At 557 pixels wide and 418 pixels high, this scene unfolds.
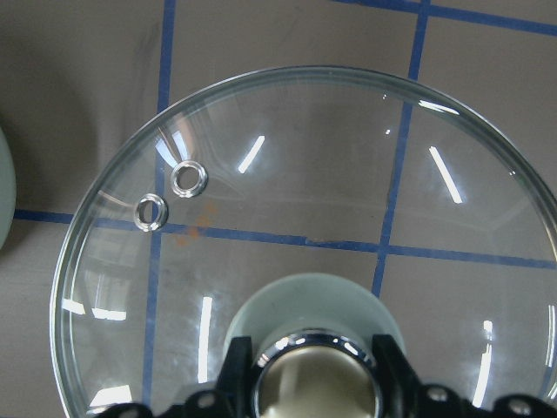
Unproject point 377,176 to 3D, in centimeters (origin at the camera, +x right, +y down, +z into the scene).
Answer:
(9.0, -2.9, 38.8)

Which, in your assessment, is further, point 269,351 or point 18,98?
point 18,98

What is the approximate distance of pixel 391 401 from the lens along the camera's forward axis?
12.8 centimetres

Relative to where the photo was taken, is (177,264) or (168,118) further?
(177,264)

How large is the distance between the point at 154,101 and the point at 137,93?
17 mm

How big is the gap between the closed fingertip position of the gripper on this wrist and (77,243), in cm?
11.8

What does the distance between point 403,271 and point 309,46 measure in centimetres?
24.9

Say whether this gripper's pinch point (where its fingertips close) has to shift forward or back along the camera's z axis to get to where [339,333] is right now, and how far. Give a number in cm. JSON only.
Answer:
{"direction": "back", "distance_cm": 2.7}

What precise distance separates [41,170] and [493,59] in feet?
1.473

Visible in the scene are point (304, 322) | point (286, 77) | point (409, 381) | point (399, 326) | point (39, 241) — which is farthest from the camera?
point (399, 326)

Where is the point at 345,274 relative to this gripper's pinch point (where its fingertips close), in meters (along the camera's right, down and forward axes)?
(0.054, 0.012, 0.266)

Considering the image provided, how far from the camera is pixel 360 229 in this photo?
1.369 ft

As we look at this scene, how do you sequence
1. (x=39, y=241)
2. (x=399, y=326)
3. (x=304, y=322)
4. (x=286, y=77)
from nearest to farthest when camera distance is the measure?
1. (x=304, y=322)
2. (x=286, y=77)
3. (x=39, y=241)
4. (x=399, y=326)

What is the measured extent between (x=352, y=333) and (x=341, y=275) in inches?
11.42

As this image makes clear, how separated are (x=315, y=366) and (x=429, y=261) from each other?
0.339 meters

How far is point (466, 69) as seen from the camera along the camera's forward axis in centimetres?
39.1

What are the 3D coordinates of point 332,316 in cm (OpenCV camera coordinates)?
(1.7, 4.0, 14.5)

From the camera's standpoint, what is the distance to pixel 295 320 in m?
0.144

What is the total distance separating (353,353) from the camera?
127mm

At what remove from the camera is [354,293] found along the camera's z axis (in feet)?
0.498

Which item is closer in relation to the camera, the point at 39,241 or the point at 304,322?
the point at 304,322

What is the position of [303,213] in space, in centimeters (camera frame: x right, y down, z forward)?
(1.9, 0.7, 39.8)

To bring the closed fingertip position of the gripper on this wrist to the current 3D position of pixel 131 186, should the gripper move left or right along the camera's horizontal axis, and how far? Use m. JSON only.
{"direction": "left", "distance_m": 0.088}

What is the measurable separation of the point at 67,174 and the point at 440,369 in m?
0.444

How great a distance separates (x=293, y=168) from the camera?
35.3cm

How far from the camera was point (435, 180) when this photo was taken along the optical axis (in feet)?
1.241

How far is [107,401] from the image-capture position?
204 millimetres
